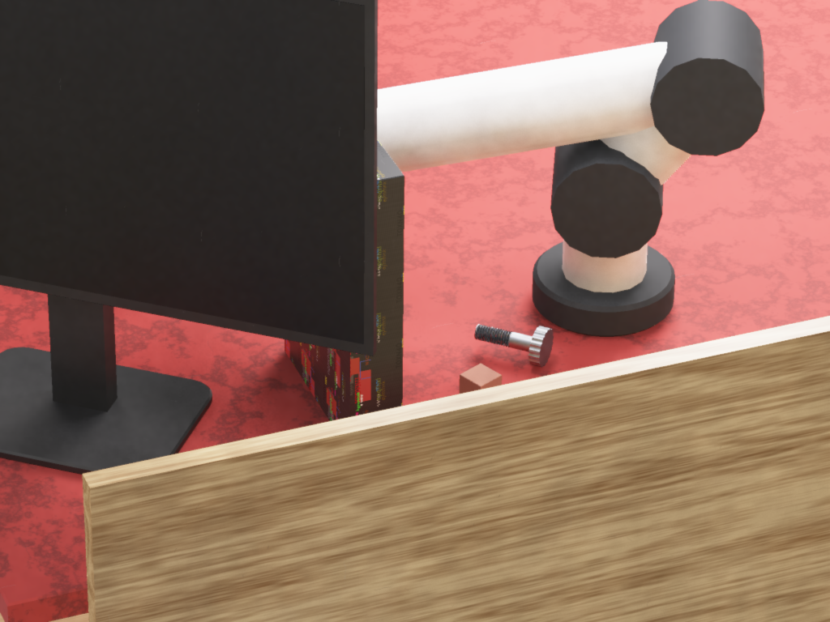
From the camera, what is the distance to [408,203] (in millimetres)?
3873

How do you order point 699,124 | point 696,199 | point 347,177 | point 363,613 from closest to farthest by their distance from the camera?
point 363,613
point 347,177
point 699,124
point 696,199

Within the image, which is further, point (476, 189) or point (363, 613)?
point (476, 189)

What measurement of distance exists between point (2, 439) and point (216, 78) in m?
0.436

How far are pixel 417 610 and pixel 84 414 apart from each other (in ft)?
1.934

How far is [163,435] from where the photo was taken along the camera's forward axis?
349.9 centimetres

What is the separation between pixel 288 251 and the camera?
3.355 meters

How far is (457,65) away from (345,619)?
1216 mm

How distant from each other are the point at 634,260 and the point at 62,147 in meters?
0.607

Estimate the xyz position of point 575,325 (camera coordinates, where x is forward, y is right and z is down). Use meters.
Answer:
(3.662, 0.155, 0.015)

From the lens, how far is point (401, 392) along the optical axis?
136.93 inches

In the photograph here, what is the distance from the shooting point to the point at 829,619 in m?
3.226

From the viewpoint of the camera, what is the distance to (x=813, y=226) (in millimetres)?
3843

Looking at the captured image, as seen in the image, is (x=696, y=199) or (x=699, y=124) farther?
(x=696, y=199)

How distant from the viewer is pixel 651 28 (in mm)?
4195

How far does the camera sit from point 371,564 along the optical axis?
3005mm

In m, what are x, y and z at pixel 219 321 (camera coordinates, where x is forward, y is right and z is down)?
(3.420, -0.177, 0.009)
